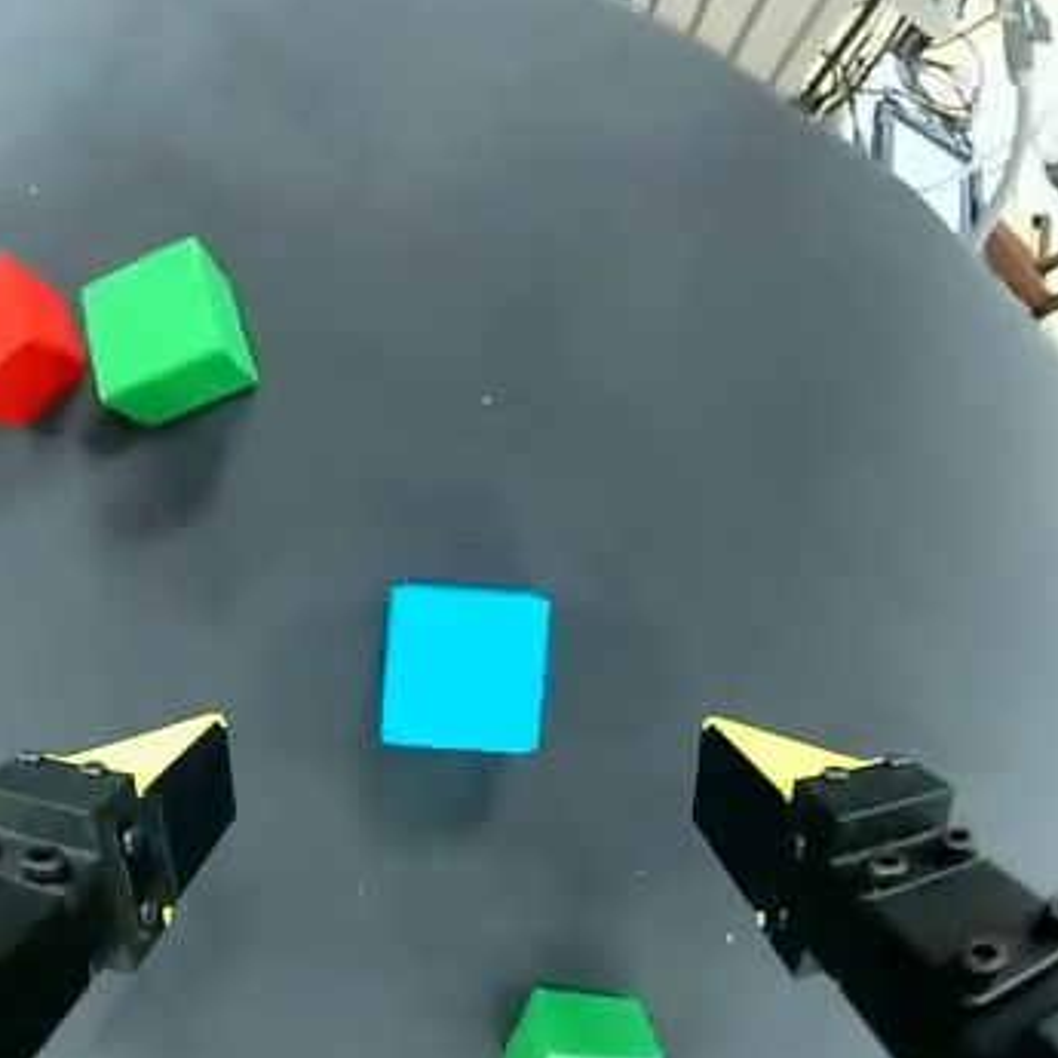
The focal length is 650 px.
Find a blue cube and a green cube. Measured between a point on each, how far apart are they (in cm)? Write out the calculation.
Blue cube: at (464, 645), depth ~ 11.8 cm
Green cube: at (164, 323), depth ~ 12.4 cm
Offset in the image plane ~ 9.1 cm
Depth offset = 12.4 - 11.8 = 0.6 cm
Total distance = sqrt(offset in the image plane**2 + depth offset**2) = sqrt(9.1**2 + 0.6**2) = 9.1 cm
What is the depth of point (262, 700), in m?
0.143
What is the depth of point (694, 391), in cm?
15.4
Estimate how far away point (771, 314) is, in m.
0.157
